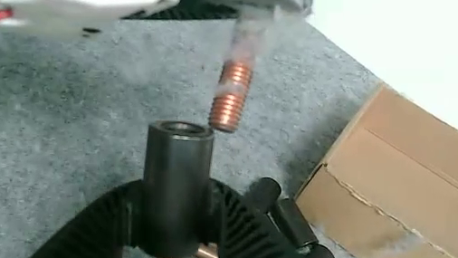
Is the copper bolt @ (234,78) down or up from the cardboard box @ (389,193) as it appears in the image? up
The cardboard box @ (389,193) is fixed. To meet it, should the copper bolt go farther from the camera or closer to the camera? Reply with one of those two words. farther
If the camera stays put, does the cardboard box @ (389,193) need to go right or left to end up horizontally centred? left
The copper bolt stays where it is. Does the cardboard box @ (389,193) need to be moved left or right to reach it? left
